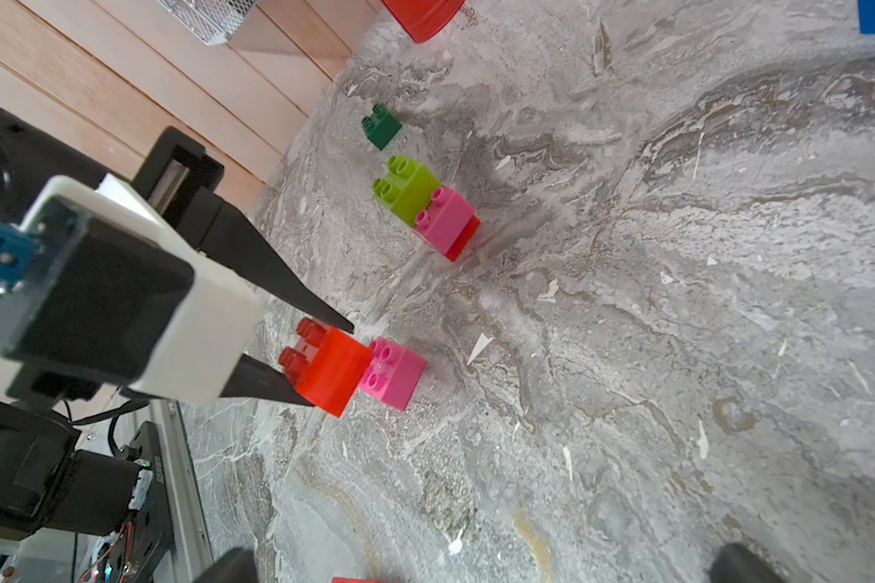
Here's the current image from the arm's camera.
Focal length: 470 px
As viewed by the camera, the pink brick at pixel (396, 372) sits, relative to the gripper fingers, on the left.
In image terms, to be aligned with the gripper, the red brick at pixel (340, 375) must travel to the right.
